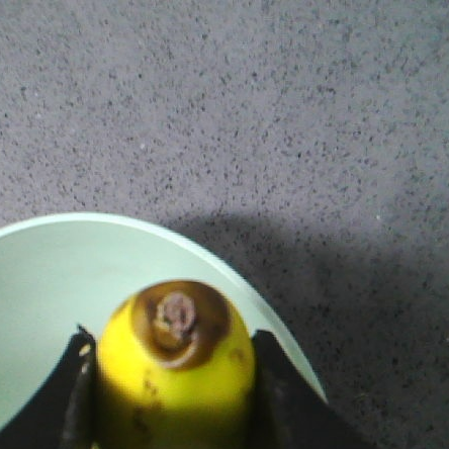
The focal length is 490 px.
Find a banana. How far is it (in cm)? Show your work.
Location: (174, 391)
Endpoints: (96, 379), (252, 391)
Size in pixels = sqrt((252 - 96)^2 + (391 - 379)^2) = 156 px
Real size: about 2.8 cm
Depth = focal length * real size / size in pixels = 490 * 2.8 / 156 = 8.8 cm
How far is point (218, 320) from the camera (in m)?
0.09
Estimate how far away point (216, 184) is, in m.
0.29
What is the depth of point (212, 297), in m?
0.09
